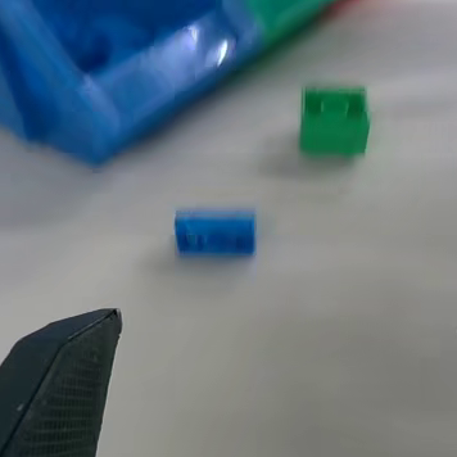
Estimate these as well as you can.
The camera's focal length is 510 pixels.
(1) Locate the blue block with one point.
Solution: (213, 232)
